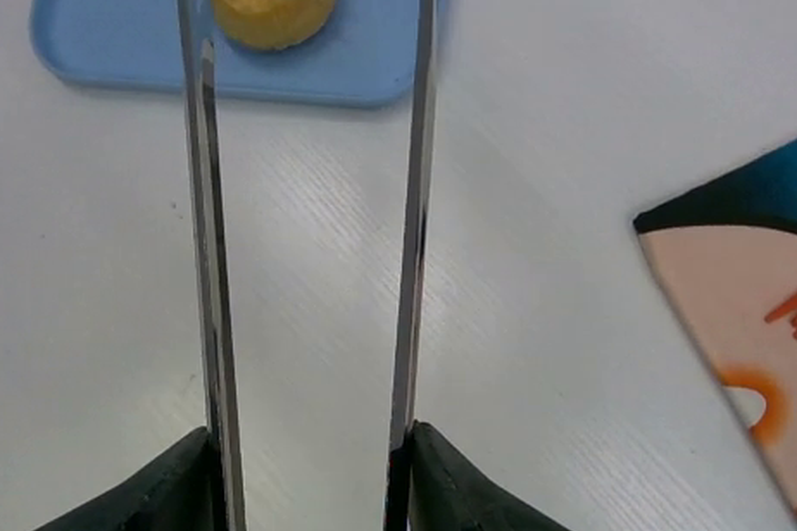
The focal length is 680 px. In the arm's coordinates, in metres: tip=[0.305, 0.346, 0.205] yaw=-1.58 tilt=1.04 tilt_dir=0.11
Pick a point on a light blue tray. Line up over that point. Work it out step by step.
Light blue tray: at (106, 6)
Going straight down, the gripper lands at: (398, 444)
Error right in the image ≈ -0.152 m
Error up in the image ≈ 0.237 m
Image right, in the arm's axes = (cos(yaw), sin(yaw)) = (cos(-1.58), sin(-1.58)) = (-0.009, -1.000)
Image up, in the arm's axes = (-sin(yaw), cos(yaw)) = (1.000, -0.009)
Move = error right * image right + error up * image up = -0.152 * (-0.009, -1.000) + 0.237 * (1.000, -0.009) = (0.238, 0.150) m
New position = tip + move = (0.305, 0.346) + (0.238, 0.150) = (0.543, 0.496) m
Distance to move = sqrt(0.238^2 + 0.150^2) = 0.281 m
Lined up to begin with (within 0.02 m)? 0.281 >= 0.02, so no
